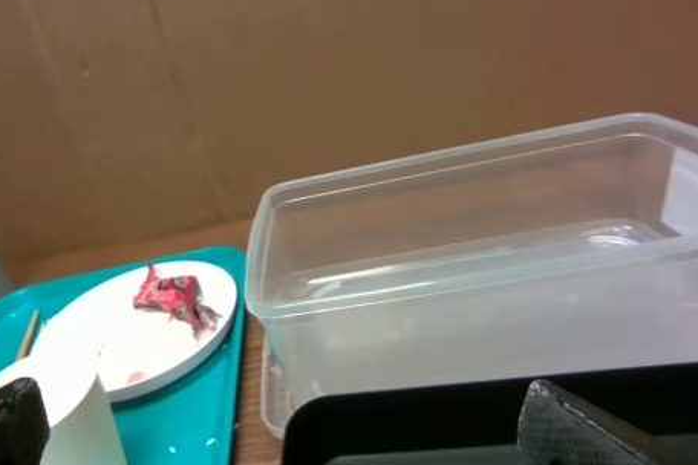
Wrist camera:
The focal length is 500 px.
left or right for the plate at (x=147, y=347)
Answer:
Confirmed: left.
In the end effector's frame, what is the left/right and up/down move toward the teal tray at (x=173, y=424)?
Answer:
You'd go 7.6 centimetres to the left and 20.1 centimetres down.
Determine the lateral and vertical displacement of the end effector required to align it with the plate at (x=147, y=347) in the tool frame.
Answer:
Aligning the claw with the plate at (x=147, y=347) in the gripper's own frame takes 11.6 centimetres to the left and 20.5 centimetres down.
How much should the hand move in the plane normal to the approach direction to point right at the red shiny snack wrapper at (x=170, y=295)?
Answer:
The in-plane displacement from the gripper axis to the red shiny snack wrapper at (x=170, y=295) amounts to 9.3 centimetres to the left and 15.6 centimetres down.
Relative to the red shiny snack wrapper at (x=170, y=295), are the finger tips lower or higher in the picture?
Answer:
In the picture, the finger tips appear lower than the red shiny snack wrapper at (x=170, y=295).
